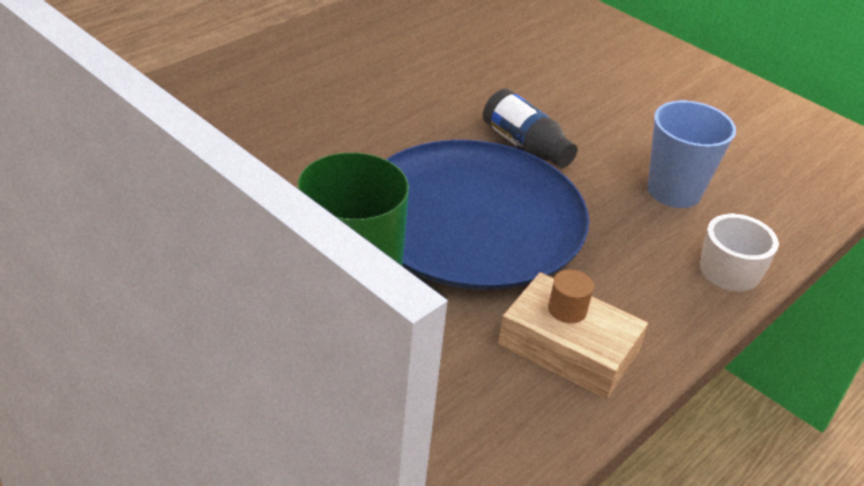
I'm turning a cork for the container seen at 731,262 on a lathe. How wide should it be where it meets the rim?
5.6 cm
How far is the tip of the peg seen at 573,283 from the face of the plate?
3.1 cm
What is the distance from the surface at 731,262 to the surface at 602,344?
17.8 cm
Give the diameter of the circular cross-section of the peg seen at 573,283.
3.4 cm
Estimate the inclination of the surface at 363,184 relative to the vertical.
0 degrees
